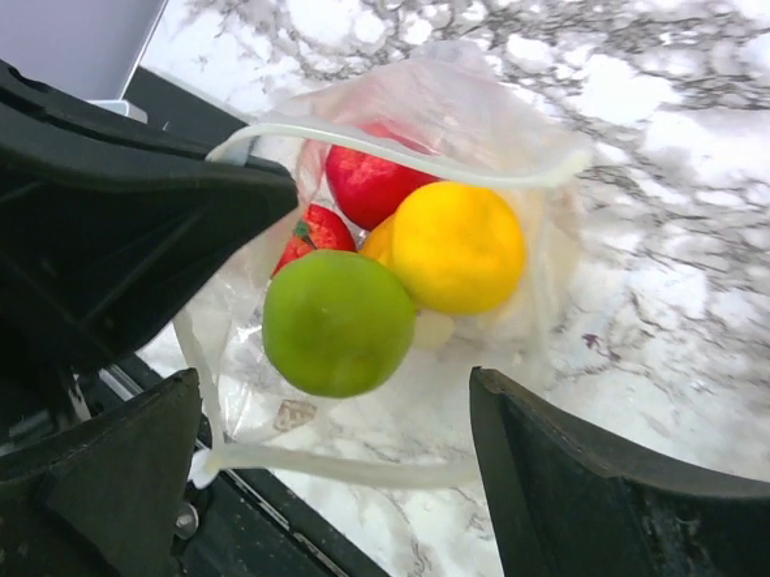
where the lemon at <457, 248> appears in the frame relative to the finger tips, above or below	Above.
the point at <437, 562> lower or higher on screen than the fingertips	Lower.
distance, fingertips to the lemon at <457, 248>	4.3 in.
